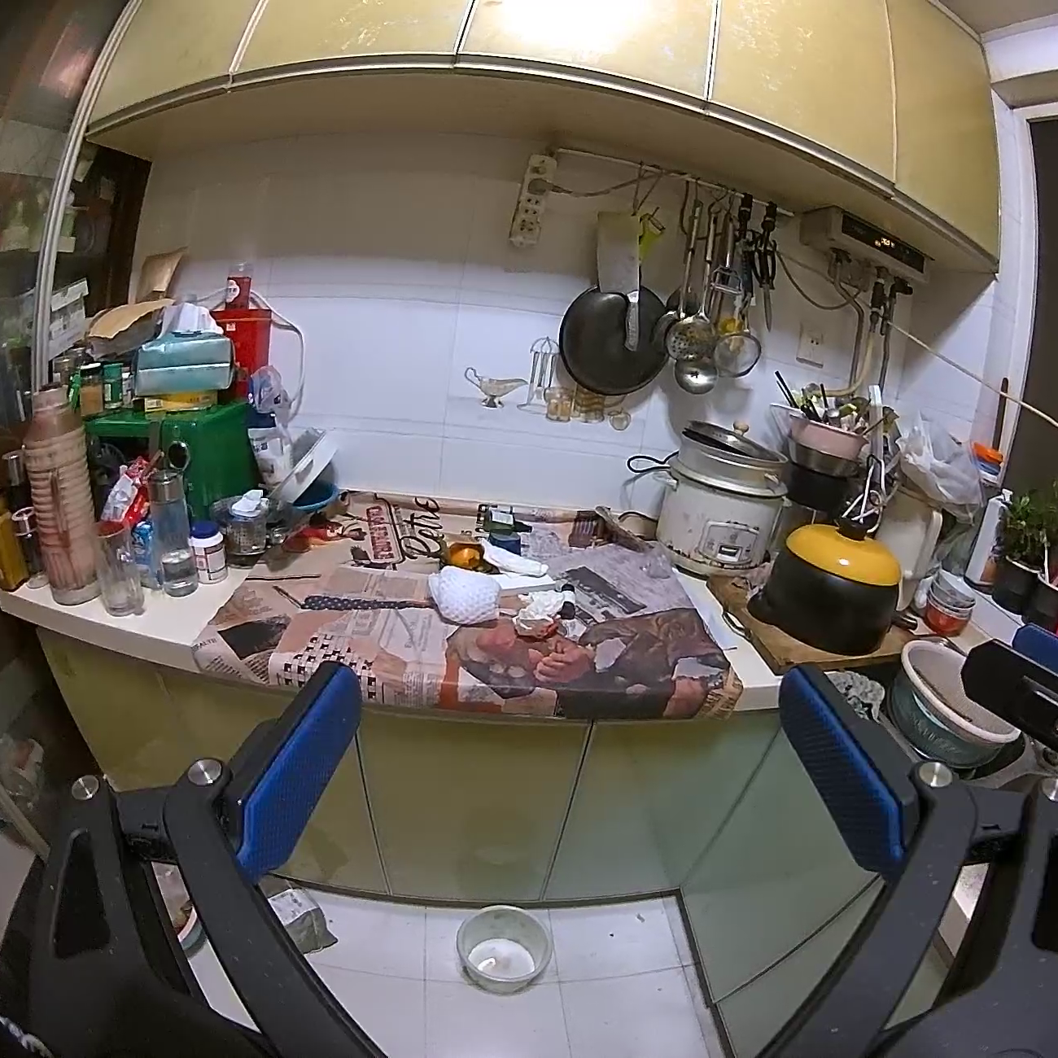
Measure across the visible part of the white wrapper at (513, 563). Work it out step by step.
Real size ~ 11.0 cm
Endpoints: (483, 551), (544, 575)
Size in the image = sqrt((544 - 483)**2 + (575 - 551)**2) = 66 px
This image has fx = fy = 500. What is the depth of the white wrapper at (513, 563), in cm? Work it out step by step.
Distance from the camera = focal length * real size / size in the image = 500 * 11.0 / 66 = 83.3 cm
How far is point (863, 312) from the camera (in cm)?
98.9
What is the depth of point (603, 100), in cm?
57.9
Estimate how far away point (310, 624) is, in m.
0.626
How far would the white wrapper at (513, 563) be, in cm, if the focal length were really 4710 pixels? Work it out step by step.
Distance from the camera = focal length * real size / size in the image = 4710 * 11.0 / 66 = 785.0 cm
